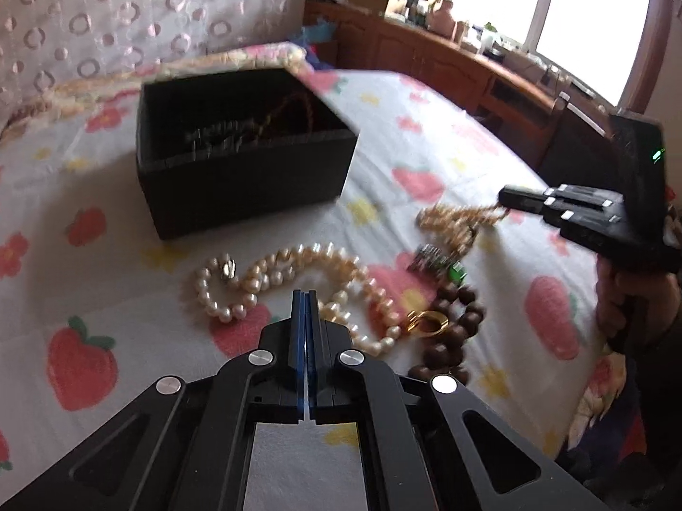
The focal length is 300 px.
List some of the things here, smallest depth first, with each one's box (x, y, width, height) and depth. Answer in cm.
- brown bead bracelet: [409, 283, 77, 102]; 12.8 cm
- gold ring: [406, 311, 43, 27]; 14.8 cm
- brown bead necklace: [407, 204, 102, 181]; 15.6 cm
- white pearl necklace: [195, 243, 210, 113]; 16.2 cm
- black box: [136, 69, 221, 171]; 16.6 cm
- brown wooden cabinet: [304, 0, 252, 166]; 104.9 cm
- cardboard box: [502, 50, 44, 34]; 106.9 cm

